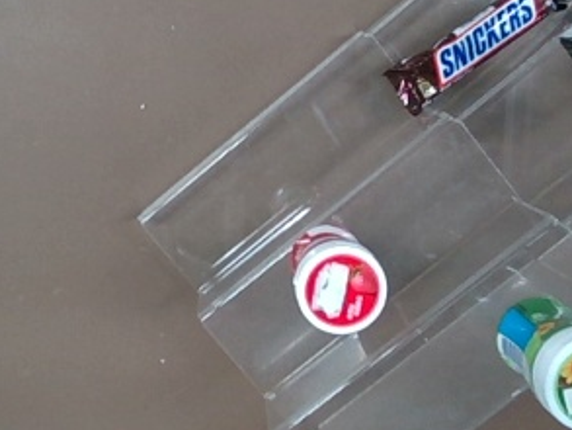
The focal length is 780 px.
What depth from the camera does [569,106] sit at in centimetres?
60.5

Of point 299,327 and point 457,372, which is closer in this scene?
point 457,372

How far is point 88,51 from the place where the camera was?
1.927 feet

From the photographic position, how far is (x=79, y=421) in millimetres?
640

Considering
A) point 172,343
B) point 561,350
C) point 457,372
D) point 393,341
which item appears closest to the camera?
point 561,350

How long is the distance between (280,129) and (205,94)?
64mm

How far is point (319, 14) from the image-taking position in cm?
59.2

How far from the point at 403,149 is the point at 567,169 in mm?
125

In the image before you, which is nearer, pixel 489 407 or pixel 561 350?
pixel 561 350

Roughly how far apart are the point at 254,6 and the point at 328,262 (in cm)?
25.9

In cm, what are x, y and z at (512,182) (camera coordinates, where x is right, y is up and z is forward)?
(17.4, 2.6, 61.6)

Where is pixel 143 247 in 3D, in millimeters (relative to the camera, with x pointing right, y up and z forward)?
(-114, -26, 617)

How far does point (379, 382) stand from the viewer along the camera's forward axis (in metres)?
0.54

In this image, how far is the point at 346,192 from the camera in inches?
23.89

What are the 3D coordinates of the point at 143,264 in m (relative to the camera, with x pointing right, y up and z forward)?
(-0.115, -0.040, 0.619)

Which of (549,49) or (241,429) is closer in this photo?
(549,49)

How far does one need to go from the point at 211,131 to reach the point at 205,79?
0.136 ft

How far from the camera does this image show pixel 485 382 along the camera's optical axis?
0.53 meters

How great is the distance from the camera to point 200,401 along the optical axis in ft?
2.10

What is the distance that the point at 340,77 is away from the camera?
59.8 centimetres

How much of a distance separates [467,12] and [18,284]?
412 mm

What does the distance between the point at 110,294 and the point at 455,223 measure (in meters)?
0.28

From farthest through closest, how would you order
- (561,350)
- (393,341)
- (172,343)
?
(172,343) > (393,341) > (561,350)
